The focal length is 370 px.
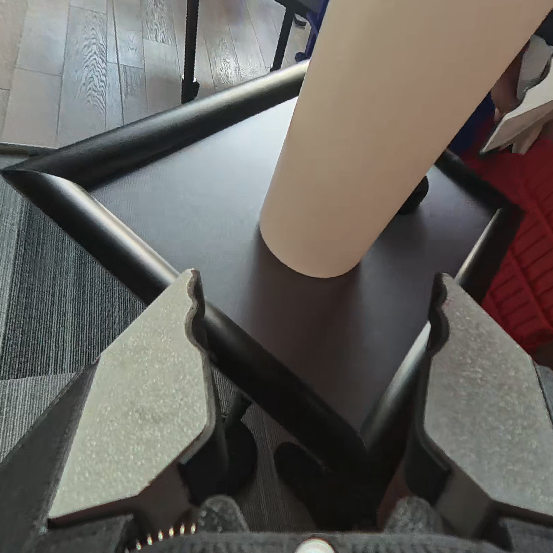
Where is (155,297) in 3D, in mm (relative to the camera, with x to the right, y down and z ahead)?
(-59, 12, 194)

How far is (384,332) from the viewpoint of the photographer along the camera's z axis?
0.22 m

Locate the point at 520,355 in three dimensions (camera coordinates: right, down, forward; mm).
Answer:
(60, 19, 83)

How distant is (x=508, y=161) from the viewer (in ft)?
2.49

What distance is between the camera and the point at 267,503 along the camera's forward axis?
3.372 feet

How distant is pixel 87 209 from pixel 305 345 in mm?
134

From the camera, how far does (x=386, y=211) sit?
0.615 feet

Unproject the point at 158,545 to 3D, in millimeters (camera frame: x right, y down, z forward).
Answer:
(-16, 38, 51)

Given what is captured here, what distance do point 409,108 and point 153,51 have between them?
2368 mm

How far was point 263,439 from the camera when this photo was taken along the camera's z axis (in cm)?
113.0

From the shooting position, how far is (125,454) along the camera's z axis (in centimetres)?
6.9

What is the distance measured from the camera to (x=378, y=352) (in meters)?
0.21

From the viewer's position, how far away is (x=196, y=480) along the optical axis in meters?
0.07

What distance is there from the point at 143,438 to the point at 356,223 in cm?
14.9

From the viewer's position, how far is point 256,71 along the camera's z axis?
7.586 feet
